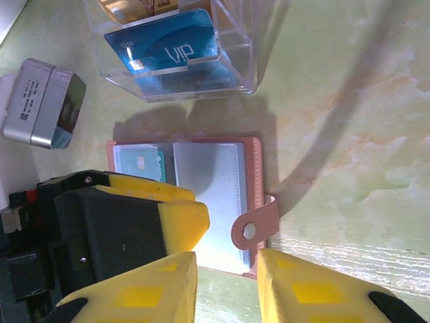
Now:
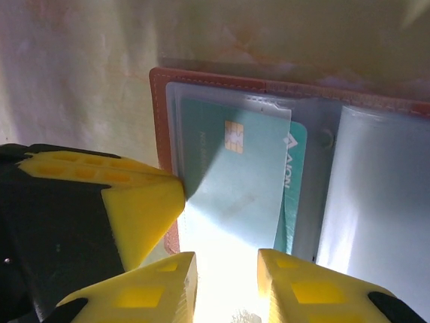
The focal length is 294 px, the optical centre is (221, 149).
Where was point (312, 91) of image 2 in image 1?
[168, 141]
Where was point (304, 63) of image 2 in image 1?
[164, 131]
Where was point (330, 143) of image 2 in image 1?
[171, 157]
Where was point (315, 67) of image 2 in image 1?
[167, 132]
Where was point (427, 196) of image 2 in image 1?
[196, 167]
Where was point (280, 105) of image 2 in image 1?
[154, 146]
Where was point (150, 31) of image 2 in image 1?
[107, 124]
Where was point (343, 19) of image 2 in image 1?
[172, 115]
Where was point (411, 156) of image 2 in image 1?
[190, 155]
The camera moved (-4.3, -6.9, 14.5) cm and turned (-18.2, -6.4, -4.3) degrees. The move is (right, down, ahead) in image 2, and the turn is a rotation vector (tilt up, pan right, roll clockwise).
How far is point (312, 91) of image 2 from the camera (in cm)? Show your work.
Same point in image 1: (168, 141)
Lens distortion: small
With the camera's turn undone = (168, 141) rotated by (18.2, 6.4, 4.3) degrees = (204, 41)
Disparity in x = 204 - 312 = -108 px
Pixels from centre = 204 - 221 = -17 px
Depth = (focal length * move right - pixels from centre * move ahead) / disparity = (294 * (-4.3) - (-17) * 14.5) / (-108) = (-1264.2 - (-246.5)) / (-108) = -1017.7 / (-108) = 9.4 cm
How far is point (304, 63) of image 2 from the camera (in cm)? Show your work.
Same point in image 1: (164, 131)
Lens distortion: small
With the camera's turn undone = (164, 131) rotated by (18.2, 6.4, 4.3) degrees = (200, 30)
Disparity in x = 200 - 304 = -104 px
Pixels from centre = 200 - 221 = -21 px
Depth = (focal length * move right - pixels from centre * move ahead) / disparity = (294 * (-4.3) - (-21) * 14.5) / (-104) = (-1264.2 - (-304.5)) / (-104) = -959.7 / (-104) = 9.2 cm
